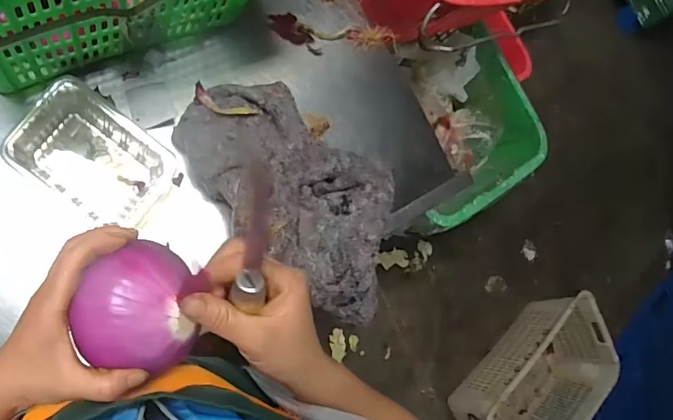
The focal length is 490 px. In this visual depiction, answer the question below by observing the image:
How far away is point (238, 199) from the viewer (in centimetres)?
54.5

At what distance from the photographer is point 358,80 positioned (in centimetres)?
70.1

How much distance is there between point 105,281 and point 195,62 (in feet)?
1.413

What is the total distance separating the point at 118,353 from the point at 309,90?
1.628ft

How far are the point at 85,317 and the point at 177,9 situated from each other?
381mm

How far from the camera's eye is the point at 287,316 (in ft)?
0.955

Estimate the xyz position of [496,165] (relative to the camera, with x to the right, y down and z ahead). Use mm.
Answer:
(408, -112, 1180)

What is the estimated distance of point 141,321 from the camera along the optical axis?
0.259 m

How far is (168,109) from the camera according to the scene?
23.16 inches

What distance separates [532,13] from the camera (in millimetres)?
1776

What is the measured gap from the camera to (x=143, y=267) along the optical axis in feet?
0.891

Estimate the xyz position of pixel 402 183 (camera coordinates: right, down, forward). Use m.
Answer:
(0.097, -0.038, 0.705)

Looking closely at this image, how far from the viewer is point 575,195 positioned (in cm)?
224.5

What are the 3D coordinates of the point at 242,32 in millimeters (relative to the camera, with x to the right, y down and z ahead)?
(-121, -248, 639)

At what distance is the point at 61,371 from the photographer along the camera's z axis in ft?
0.804
